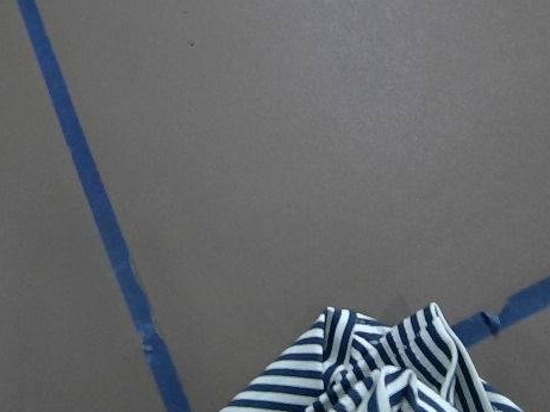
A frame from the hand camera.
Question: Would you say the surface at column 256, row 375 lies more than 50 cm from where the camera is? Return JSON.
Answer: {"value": false}

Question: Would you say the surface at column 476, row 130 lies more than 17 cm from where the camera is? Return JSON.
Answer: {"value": true}

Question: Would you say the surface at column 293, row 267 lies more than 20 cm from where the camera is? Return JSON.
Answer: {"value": true}

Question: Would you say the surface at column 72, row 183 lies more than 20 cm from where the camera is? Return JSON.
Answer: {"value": true}

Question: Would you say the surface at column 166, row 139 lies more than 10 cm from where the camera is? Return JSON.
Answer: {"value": true}

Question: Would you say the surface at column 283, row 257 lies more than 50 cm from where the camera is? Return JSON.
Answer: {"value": false}

